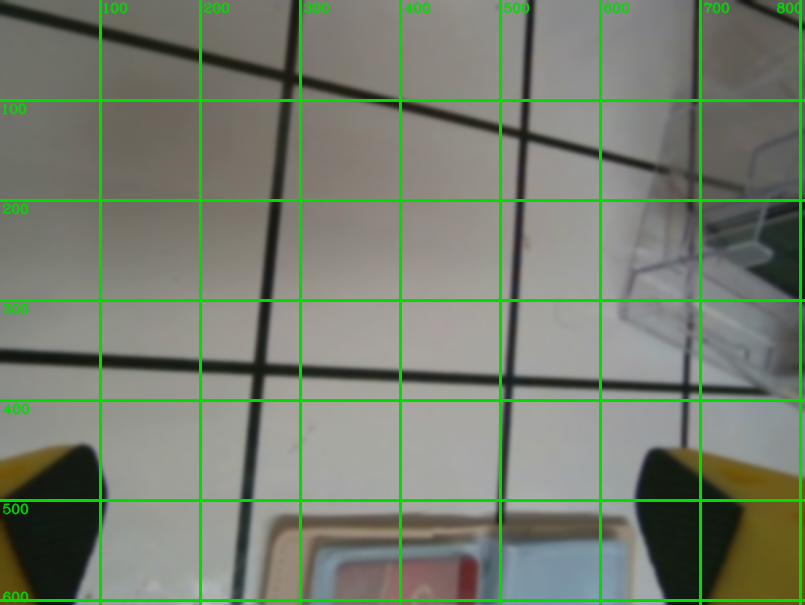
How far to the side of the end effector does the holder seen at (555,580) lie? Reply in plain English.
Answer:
To be in line with the holder seen at (555,580), the fingertips should slide 7.1 centimeters to the right.
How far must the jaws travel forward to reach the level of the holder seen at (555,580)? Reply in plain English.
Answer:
The approach depth from the fingertips to the holder seen at (555,580) is about 6.7 centimeters.
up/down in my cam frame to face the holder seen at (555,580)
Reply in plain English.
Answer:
In the wrist camera image, pointing straight at the holder seen at (555,580) requires the gripper to move down.
